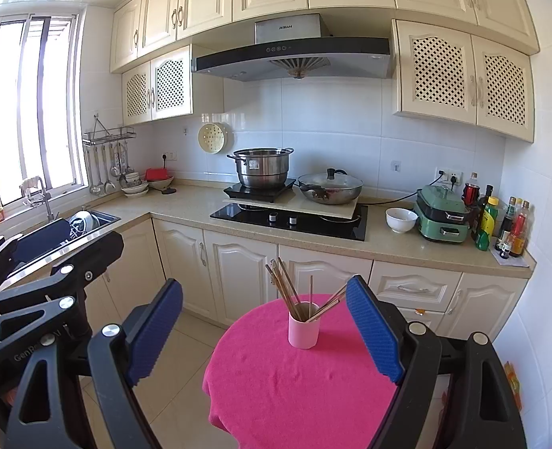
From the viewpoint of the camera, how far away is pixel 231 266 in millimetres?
1210

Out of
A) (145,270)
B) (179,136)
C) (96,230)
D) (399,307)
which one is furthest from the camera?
(179,136)

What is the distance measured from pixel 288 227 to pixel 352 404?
78.6 cm

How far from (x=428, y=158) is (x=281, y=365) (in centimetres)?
125.2

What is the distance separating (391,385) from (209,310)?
1227 millimetres

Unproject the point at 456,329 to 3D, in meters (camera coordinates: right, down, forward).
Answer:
(0.853, 0.499, 0.848)

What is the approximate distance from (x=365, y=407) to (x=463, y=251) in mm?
787

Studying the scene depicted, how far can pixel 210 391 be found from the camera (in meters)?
0.47

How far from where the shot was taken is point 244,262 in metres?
1.16

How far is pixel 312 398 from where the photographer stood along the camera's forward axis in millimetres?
446

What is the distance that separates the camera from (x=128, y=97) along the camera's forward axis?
140.8 cm

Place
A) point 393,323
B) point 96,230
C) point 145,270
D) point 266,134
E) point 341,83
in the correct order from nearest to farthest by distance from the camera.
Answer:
point 393,323, point 96,230, point 341,83, point 145,270, point 266,134

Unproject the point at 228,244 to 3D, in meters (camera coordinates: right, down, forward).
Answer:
(-0.223, 0.097, 1.157)

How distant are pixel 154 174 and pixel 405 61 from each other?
5.892ft

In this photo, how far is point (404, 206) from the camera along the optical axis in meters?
1.25

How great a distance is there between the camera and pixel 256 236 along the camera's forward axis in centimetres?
106.6

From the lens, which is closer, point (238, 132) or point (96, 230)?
point (96, 230)

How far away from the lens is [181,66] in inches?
45.77

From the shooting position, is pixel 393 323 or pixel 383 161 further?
pixel 383 161

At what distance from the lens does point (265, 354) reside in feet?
1.88

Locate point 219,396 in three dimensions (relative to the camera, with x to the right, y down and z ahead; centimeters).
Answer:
(-12.2, 39.2, 44.9)

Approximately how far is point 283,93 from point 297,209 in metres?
0.75

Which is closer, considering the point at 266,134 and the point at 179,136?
the point at 266,134
